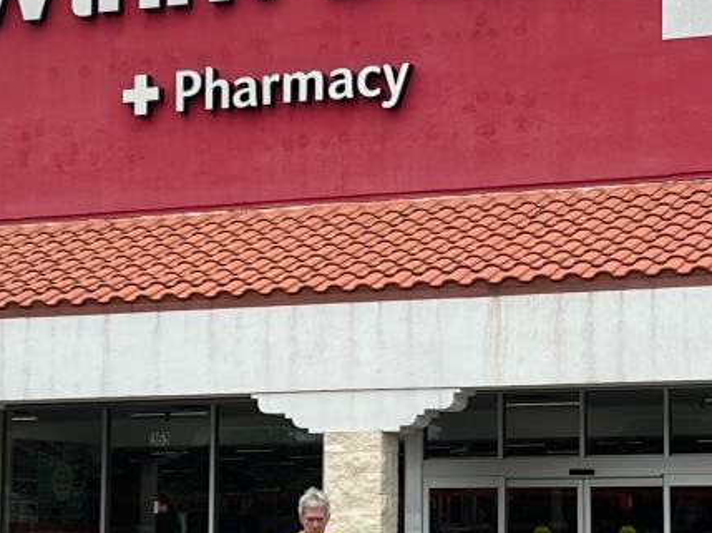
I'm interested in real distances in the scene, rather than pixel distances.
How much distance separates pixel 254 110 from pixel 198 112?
739 millimetres

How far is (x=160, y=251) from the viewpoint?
2180cm

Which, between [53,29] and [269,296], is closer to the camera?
[269,296]

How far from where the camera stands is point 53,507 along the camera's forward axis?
78.2ft

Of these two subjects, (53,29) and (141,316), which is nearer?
(141,316)

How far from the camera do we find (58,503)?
23.8 meters

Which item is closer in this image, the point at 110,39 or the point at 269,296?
the point at 269,296

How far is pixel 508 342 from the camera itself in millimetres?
19168

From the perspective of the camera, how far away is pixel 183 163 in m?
23.5

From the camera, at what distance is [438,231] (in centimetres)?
2086

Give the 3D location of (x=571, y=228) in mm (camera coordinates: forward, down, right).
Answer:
(20179, -397, 2246)

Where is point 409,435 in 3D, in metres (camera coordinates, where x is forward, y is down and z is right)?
(21.96, 1.92, 0.60)

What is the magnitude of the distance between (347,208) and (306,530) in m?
11.0

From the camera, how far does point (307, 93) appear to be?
2290 centimetres

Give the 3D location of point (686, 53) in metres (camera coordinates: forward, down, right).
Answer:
(21.49, -2.35, 3.66)

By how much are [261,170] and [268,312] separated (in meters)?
3.51

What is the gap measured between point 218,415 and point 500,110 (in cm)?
498

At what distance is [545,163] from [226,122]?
399 cm

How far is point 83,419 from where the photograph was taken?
78.1ft

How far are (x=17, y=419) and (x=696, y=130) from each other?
902 cm

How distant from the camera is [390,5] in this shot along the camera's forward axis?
2271 centimetres
